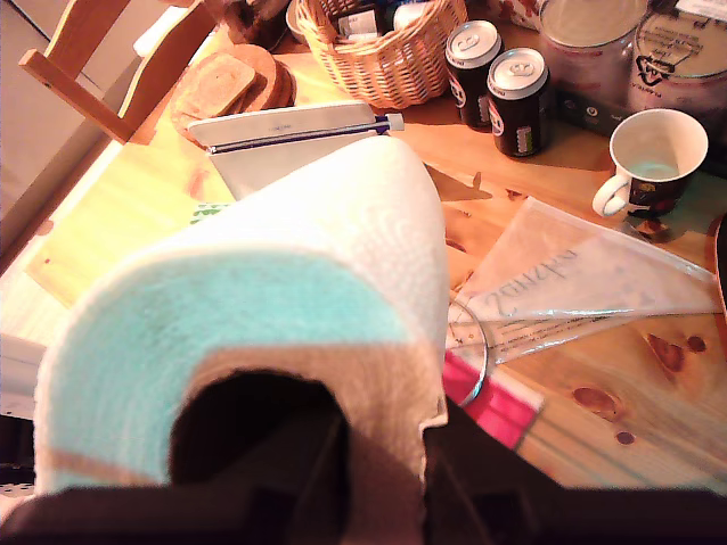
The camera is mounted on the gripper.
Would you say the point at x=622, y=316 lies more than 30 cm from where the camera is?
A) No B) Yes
B) Yes
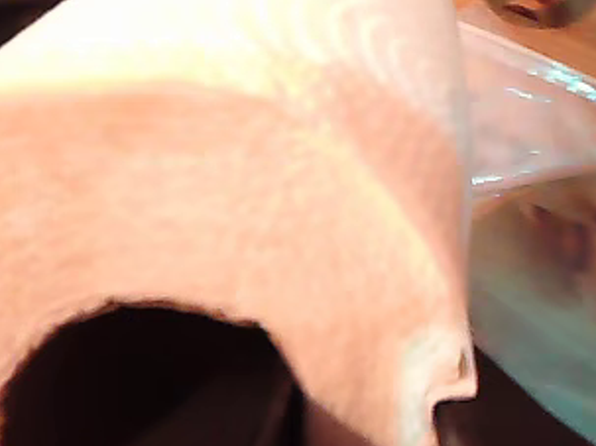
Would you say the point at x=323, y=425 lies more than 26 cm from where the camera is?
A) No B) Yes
A) No
